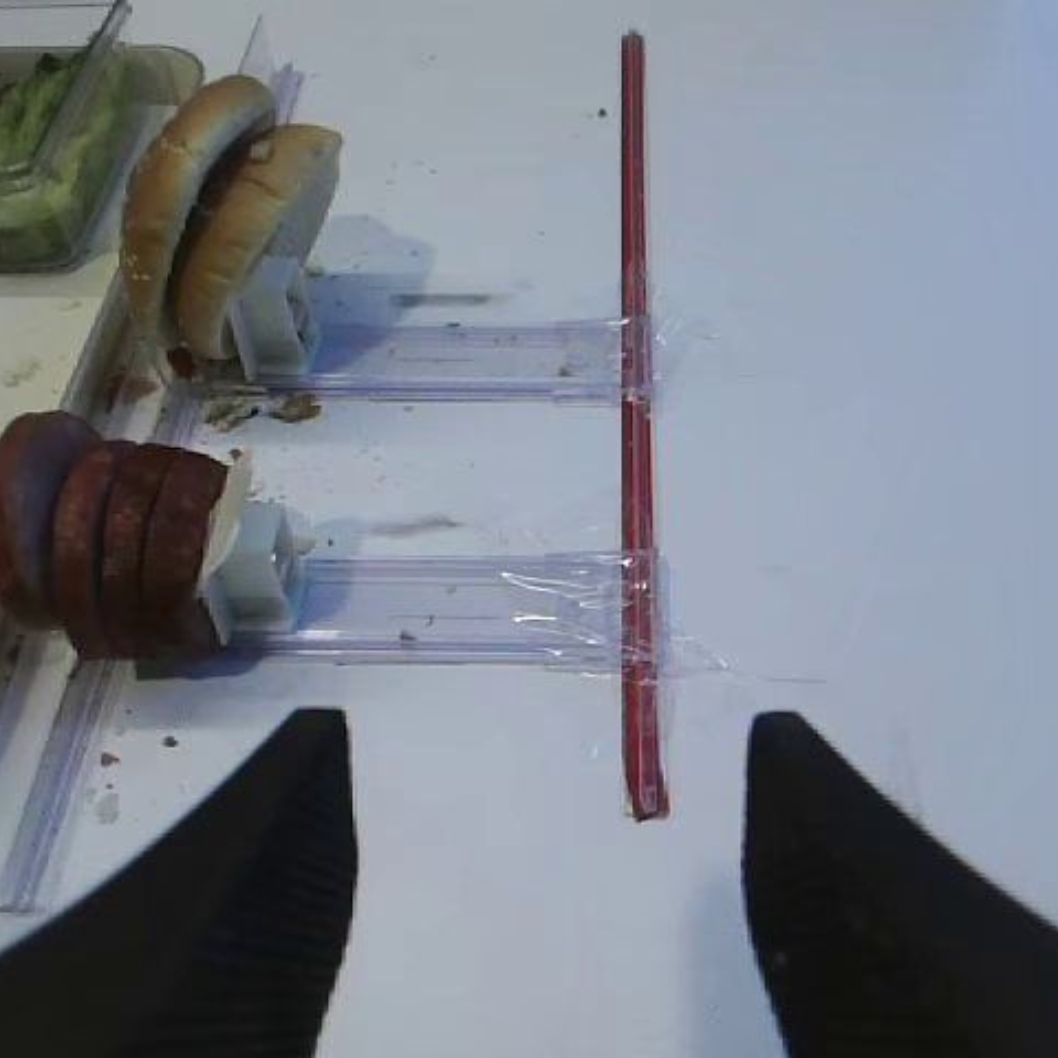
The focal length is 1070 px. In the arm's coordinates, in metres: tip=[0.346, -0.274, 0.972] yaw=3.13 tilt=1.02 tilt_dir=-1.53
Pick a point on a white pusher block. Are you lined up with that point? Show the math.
White pusher block: at (247, 558)
Where the gripper would land if it went straight down: (601, 1032)
Error right in the image ≈ -0.097 m
Error up in the image ≈ 0.117 m
Image right, in the arm's axes = (cos(yaw), sin(yaw)) = (cos(3.13), sin(3.13)) = (-1.000, 0.012)
Image up, in the arm's axes = (-sin(yaw), cos(yaw)) = (-0.012, -1.000)
Move = error right × image right + error up × image up = -0.097 × (-1.000, 0.012) + 0.117 × (-0.012, -1.000) = (0.096, -0.118) m
Goal = tip + move = (0.346, -0.274) + (0.096, -0.118) = (0.442, -0.392) m
Distance to move = √(0.096² + (-0.118)²) = 0.152 m
Lined up (within 0.02 m)? 0.152 ≥ 0.02, so no
